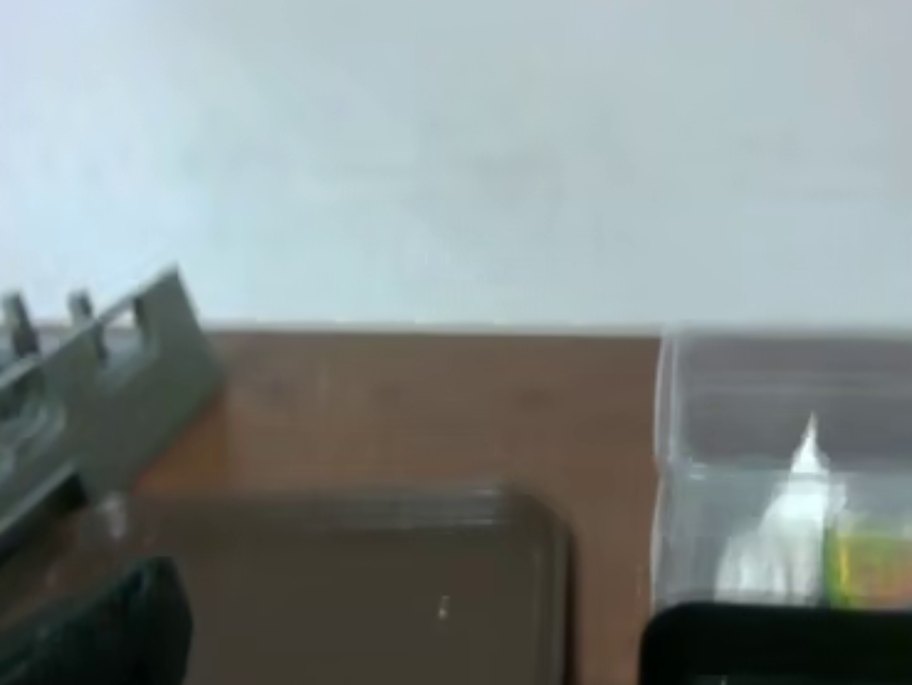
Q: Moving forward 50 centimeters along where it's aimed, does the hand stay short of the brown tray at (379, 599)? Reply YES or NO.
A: NO
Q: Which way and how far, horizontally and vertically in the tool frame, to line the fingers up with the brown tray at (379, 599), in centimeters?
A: 9 centimeters left; 22 centimeters down
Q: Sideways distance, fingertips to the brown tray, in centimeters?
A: 9 centimeters left
